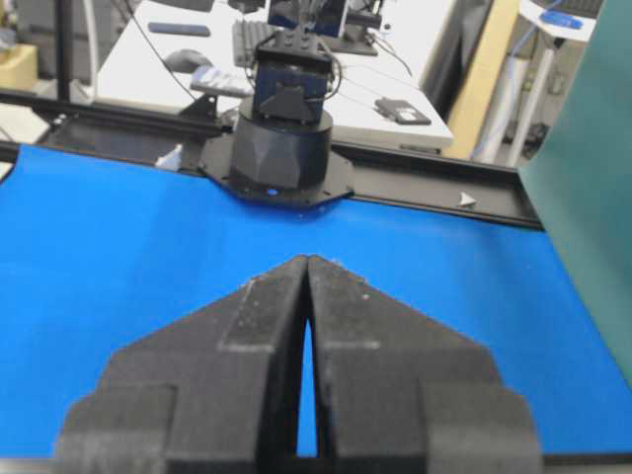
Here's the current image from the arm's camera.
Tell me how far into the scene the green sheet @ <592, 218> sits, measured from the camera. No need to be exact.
about 76 centimeters

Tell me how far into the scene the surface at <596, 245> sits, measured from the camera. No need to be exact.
about 73 centimeters

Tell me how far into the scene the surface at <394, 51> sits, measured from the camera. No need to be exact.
about 173 centimeters

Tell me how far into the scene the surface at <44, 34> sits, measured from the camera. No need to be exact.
about 308 centimeters

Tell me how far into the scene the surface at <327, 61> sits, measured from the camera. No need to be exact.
about 76 centimeters

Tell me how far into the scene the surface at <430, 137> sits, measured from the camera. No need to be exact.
about 123 centimeters

